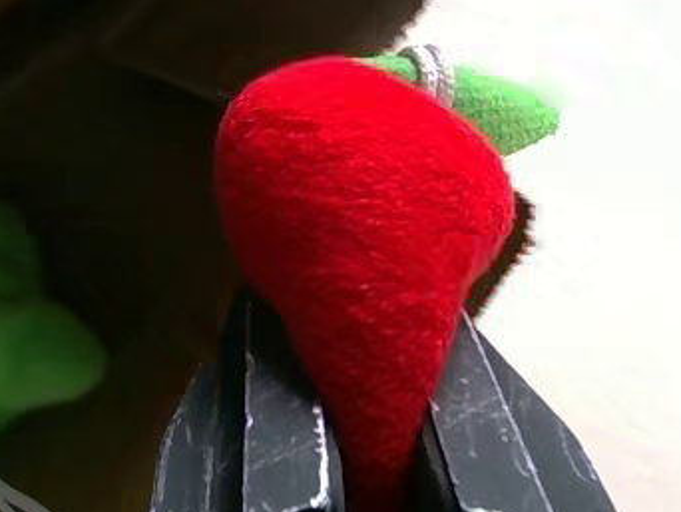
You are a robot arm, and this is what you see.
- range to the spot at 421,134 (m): 0.07
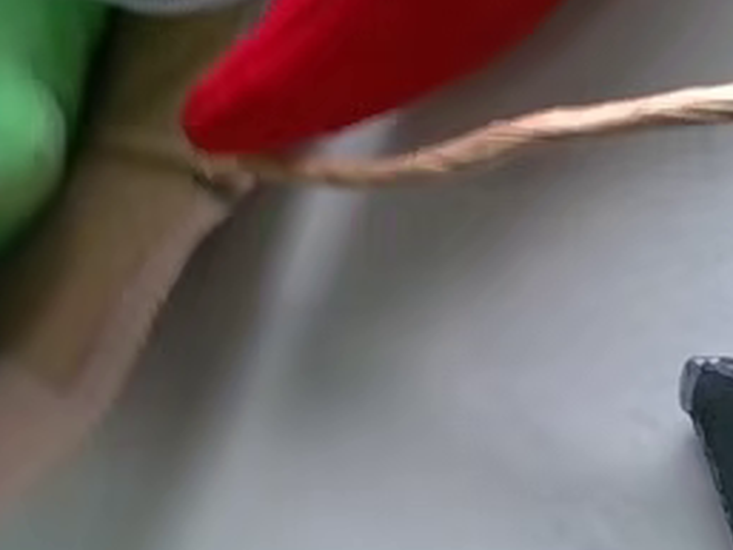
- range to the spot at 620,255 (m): 0.12
